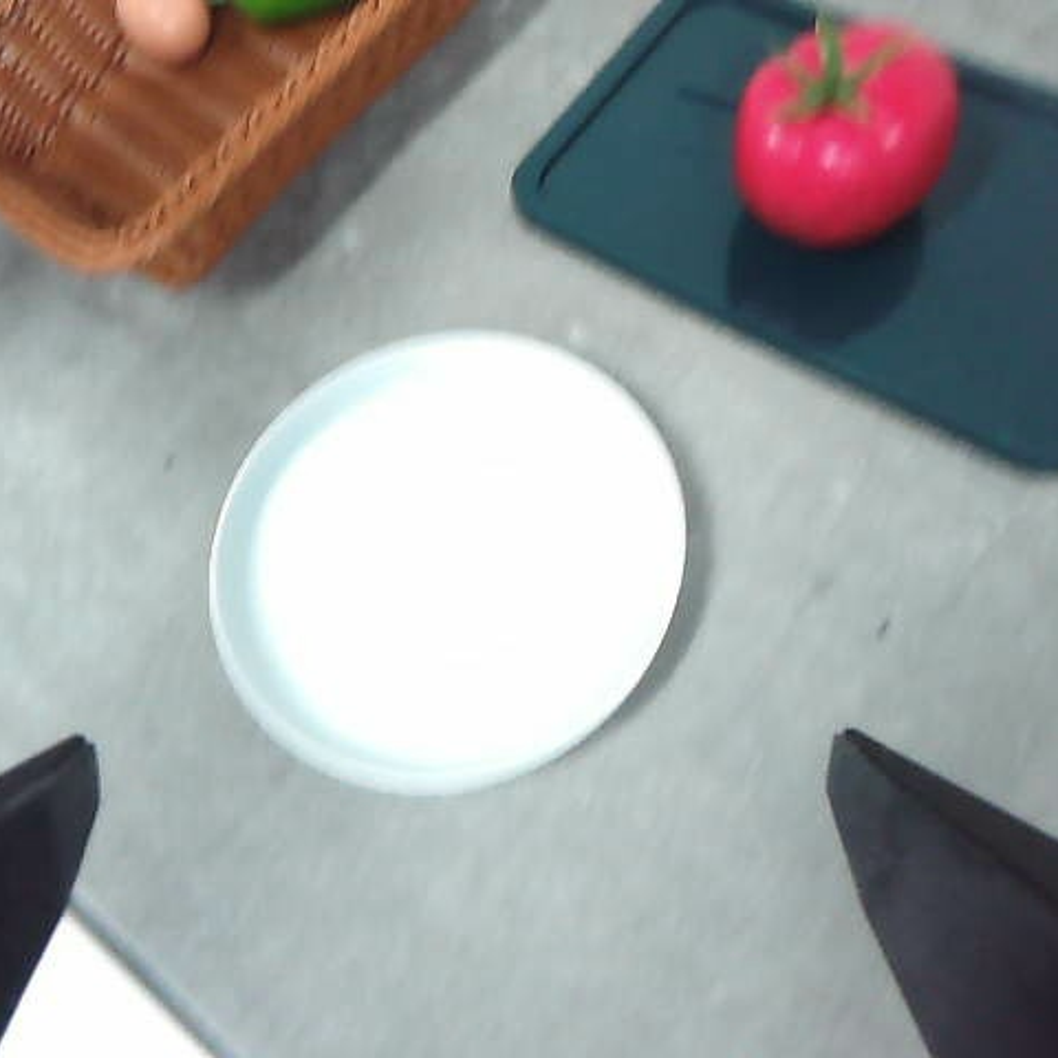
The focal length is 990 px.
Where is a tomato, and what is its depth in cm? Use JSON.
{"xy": [845, 128], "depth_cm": 35.6}
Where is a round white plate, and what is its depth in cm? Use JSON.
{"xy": [450, 556], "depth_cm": 39.3}
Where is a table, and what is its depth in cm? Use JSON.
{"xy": [5, 463], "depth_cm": 46.5}
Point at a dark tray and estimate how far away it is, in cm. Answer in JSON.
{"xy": [975, 331], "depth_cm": 38.0}
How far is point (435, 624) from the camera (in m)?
0.383
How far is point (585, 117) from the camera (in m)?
0.460
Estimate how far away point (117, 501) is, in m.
0.443
